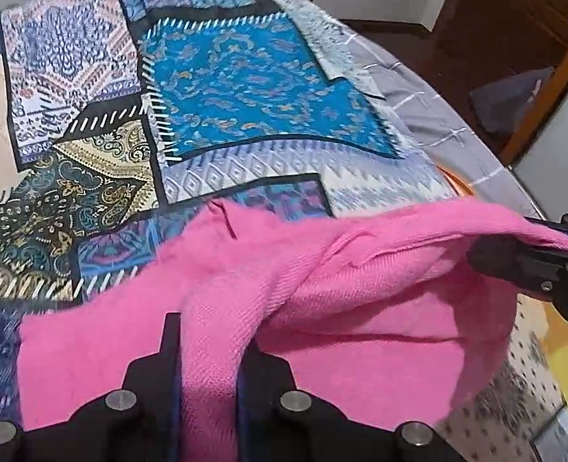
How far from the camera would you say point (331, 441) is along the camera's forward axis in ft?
0.229

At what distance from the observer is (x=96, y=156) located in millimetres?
330

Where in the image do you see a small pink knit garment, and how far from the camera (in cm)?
(369, 326), 16.0 cm

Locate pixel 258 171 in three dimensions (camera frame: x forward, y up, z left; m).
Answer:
(0.306, 0.047, 0.019)

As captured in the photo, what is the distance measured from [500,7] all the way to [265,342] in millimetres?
2178

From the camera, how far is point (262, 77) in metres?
0.441

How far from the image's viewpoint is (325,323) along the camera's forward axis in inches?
5.98

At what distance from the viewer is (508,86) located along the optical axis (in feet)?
4.868

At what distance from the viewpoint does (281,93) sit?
1.334 ft

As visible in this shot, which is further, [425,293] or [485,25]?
[485,25]

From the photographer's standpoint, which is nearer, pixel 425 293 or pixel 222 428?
pixel 222 428

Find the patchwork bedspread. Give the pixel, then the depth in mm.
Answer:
(227,102), 366 mm

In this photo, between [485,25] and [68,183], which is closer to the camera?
[68,183]

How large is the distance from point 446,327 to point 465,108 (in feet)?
6.078

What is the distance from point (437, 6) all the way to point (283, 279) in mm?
2408

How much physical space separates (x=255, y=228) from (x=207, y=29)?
0.337 metres

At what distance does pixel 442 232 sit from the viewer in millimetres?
134

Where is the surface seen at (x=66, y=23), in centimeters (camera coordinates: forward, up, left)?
(39.0, 26.7, 26.2)

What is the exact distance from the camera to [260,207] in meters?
0.292
